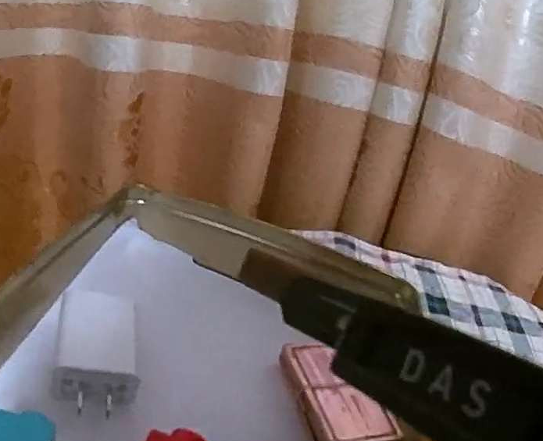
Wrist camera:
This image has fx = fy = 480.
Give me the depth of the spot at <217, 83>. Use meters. 0.467
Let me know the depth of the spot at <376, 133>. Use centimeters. 45.5
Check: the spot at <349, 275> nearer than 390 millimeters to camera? Yes
